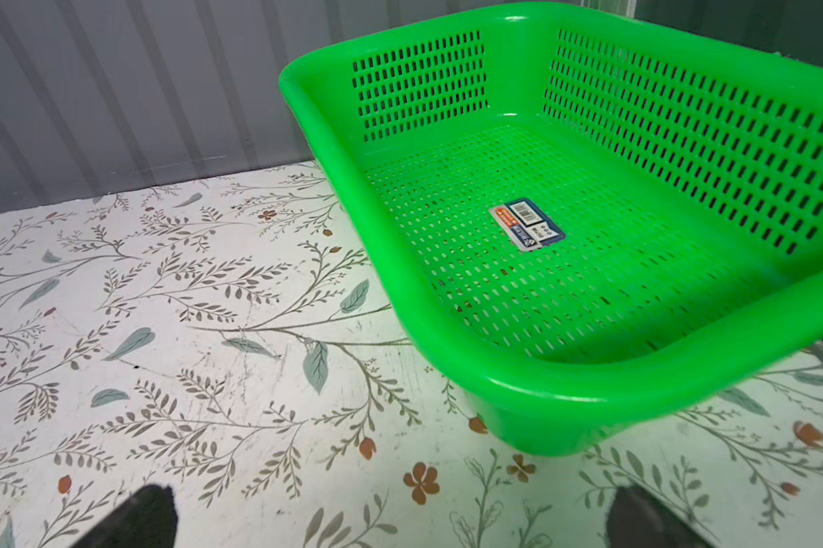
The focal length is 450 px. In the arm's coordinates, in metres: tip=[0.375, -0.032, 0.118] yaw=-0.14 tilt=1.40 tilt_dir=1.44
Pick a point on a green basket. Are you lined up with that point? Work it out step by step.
Green basket: pixel (641, 376)
Going straight down, the gripper lands: below the image
Error right in the image ≈ 0.070 m
Error up in the image ≈ 0.033 m
Image right, in the arm's axes = (cos(yaw), sin(yaw)) = (cos(-0.14), sin(-0.14)) = (0.990, -0.140)
Image up, in the arm's axes = (-sin(yaw), cos(yaw)) = (0.140, 0.990)
Move = error right * image right + error up * image up = 0.070 * (0.990, -0.140) + 0.033 * (0.140, 0.990) = (0.074, 0.023) m
New position = tip + move = (0.375, -0.032) + (0.074, 0.023) = (0.449, -0.009) m
Length of the move = sqrt(0.074^2 + 0.023^2) = 0.077 m
Lined up (within 0.02 m)? 0.077 >= 0.02, so no
